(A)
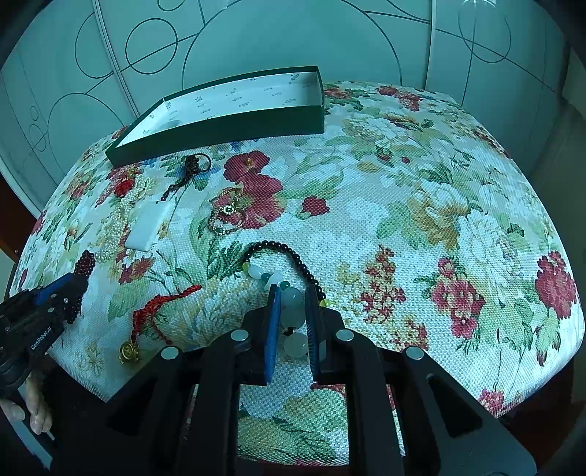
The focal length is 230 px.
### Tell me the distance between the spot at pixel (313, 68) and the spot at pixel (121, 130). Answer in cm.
Close to 49.2 cm.

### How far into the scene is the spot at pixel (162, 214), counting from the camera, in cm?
The depth is 18.2 cm.

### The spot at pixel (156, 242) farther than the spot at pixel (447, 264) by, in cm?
3.8 cm behind.

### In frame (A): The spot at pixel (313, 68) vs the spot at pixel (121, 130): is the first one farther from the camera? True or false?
false

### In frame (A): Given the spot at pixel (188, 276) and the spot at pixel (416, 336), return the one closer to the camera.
the spot at pixel (416, 336)

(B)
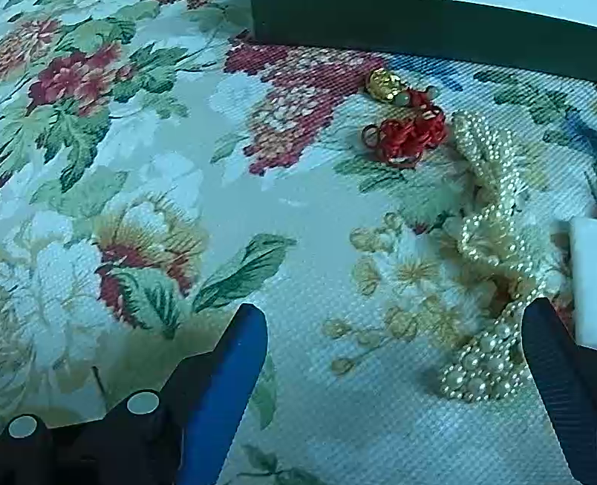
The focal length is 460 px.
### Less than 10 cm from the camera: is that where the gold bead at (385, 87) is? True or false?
false

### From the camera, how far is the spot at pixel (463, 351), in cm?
It's about 13.7 cm away.

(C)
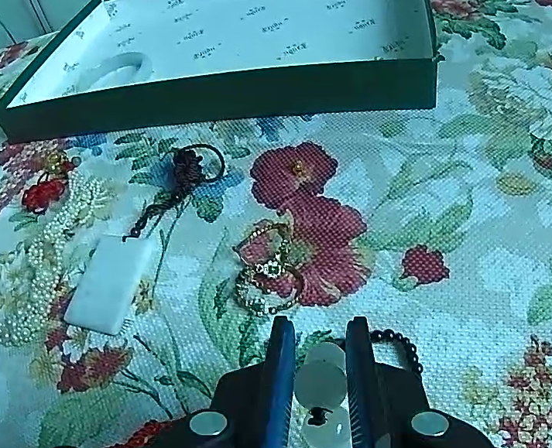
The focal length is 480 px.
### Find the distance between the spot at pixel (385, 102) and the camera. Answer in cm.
About 26.9 cm.

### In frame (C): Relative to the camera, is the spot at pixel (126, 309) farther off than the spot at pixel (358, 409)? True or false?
true

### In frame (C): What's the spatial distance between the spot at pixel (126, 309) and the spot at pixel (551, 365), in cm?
Roughly 19.0 cm in a straight line.

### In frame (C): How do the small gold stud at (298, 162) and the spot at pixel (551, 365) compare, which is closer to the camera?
Closer: the spot at pixel (551, 365)

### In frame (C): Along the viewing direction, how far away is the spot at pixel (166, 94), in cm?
29.0 cm or so.

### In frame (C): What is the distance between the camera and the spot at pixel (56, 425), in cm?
That's 18.9 cm.

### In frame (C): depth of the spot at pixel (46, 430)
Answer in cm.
18.8 cm or so.

